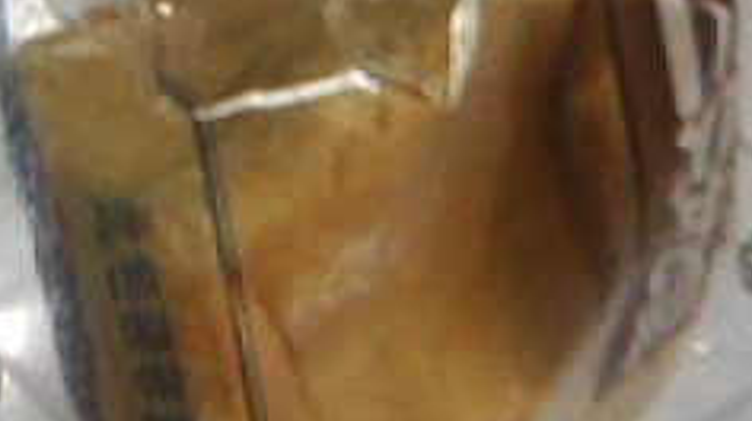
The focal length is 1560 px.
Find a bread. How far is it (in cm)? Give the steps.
Position in the image: (380, 170)
Edges: (73, 393), (727, 91)
Span in pixels = √((727 - 73)² + (393 - 91)²) = 720 px
Real span ≈ 7.6 cm
Depth = focal length · real span / span in pixels = 1560 · 7.6 / 720 = 16.5 cm
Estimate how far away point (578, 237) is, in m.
0.171
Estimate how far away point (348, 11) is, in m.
0.157
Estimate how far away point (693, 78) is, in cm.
16.3
